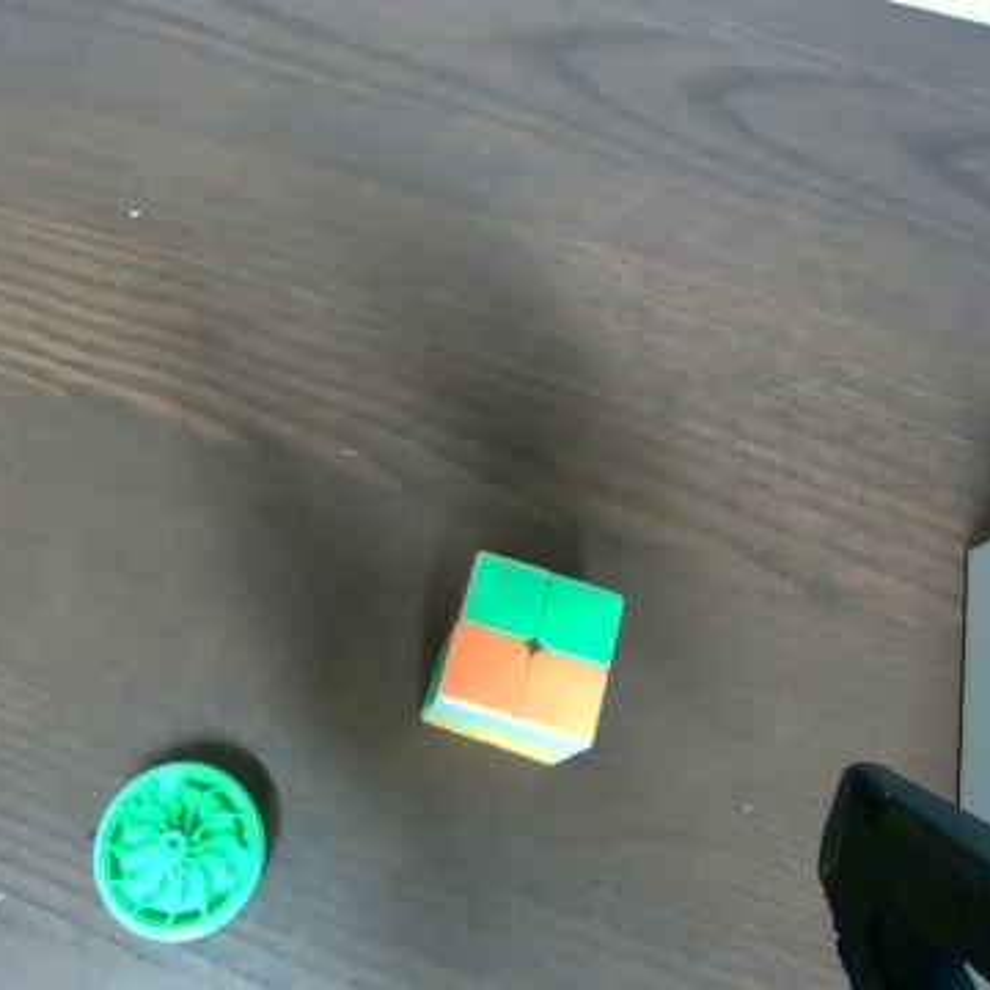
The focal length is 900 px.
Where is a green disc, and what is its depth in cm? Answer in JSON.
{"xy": [182, 845], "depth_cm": 27.2}
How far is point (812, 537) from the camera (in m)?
0.35
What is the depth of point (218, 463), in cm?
34.7
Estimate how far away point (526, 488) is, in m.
0.35
